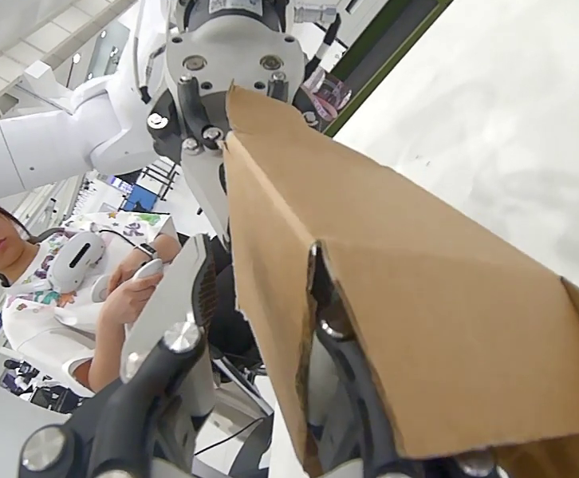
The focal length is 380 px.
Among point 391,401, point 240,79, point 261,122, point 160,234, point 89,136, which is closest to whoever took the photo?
point 391,401

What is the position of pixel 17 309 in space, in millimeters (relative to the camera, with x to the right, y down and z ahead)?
(-605, 154, 821)

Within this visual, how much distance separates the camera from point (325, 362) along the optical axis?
84 mm

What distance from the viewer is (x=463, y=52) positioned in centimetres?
37.9

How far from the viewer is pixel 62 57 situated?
16.462 ft

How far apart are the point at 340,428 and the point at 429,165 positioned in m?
0.328

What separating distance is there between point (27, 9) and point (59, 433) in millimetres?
6754

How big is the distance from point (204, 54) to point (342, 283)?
6.29 inches

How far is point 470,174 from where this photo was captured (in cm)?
31.0

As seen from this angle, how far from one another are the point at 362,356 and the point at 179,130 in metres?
0.155

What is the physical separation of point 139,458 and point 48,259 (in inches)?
38.42

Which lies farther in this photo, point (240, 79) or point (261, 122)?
point (240, 79)

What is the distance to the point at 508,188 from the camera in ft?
0.896

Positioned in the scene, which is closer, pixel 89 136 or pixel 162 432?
pixel 162 432

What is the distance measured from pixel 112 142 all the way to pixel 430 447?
469 millimetres

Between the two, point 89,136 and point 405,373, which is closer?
point 405,373

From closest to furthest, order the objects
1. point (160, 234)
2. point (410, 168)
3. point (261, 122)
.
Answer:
point (261, 122), point (410, 168), point (160, 234)

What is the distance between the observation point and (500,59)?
329mm

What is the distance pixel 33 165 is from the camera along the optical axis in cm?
44.1

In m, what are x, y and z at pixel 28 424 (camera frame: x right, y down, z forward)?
(-0.290, 0.206, 0.406)

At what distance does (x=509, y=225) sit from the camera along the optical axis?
26.0 cm

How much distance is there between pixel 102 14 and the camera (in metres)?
5.236

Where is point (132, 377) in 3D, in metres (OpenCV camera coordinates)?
(-0.032, 0.028, 0.078)
